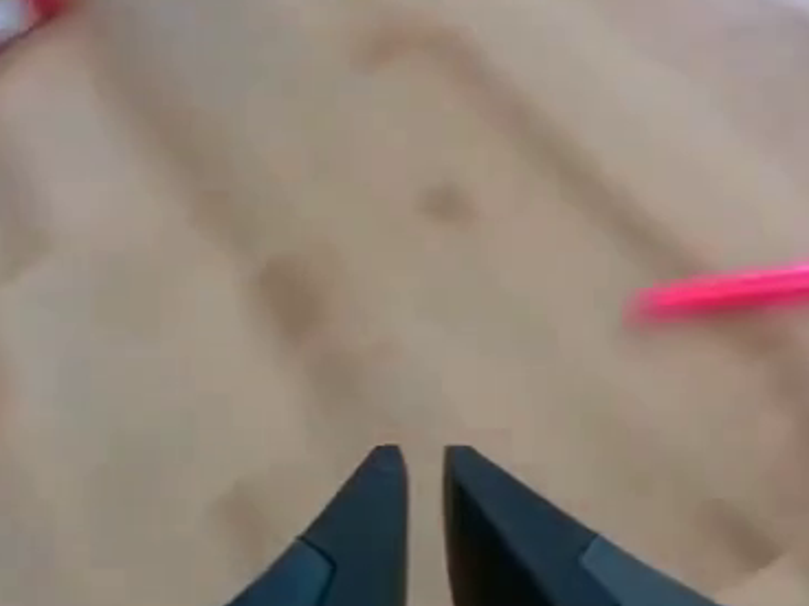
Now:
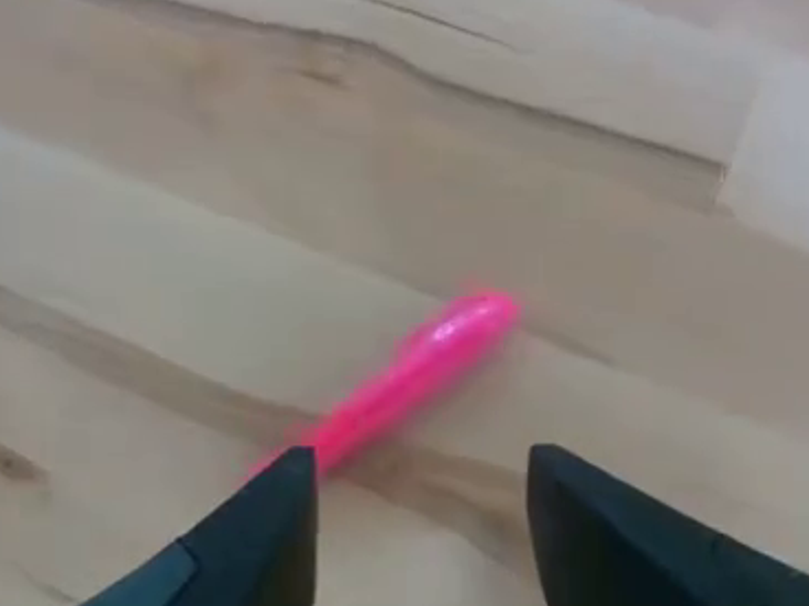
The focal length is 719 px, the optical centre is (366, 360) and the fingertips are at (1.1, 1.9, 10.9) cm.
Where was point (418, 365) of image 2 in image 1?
out of view
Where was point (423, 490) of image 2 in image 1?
[787, 369]
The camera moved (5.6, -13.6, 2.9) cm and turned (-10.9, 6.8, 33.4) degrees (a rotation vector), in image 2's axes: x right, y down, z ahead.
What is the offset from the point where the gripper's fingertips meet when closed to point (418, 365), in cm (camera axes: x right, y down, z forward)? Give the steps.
In image 1: out of view, so can't triangulate
Depth by eye ≈ 18.3 cm
Right of the camera = (x - centre x) * depth / focal length = (418 - 366) * 18.3 / 719 = 1.3 cm
Down from the camera = (y - centre y) * depth / focal length = (365 - 360) * 18.3 / 719 = 0.1 cm
From the fingertips = (right, down, depth) - fingertips = (1.3, 0.1, 18.3) - (1.1, 1.9, 10.9) = (0.2, -1.8, 7.4) cm
Between the fingers? no
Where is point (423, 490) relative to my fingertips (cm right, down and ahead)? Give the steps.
In image 1: (787, 369)
Lens distortion: small
Without the rotation = (787, 369) rotated by (10.9, -6.8, -33.4) degrees = (598, 33)
Shift in y = 33 - 490 = -457 px
Pixels from centre = 33 - 360 = -327 px
Depth = (focal length * move down - pixels from centre * move ahead) / shift = (719 * (-13.6) - (-327) * 2.9) / (-457) = (-9778.4 - (-948.3)) / (-457) = -8830.1 / (-457) = 19.3 cm
Right of the camera = (x - centre x) * depth / focal length = (423 - 366) * 19.3 / 719 = 1.5 cm
Down from the camera = (y - centre y) * depth / focal length = (490 - 360) * 19.3 / 719 = 3.5 cm
From the fingertips = (right, down, depth) - fingertips = (1.5, 3.5, 19.3) - (1.1, 1.9, 10.9) = (0.4, 1.6, 8.4) cm
Between the fingers? no
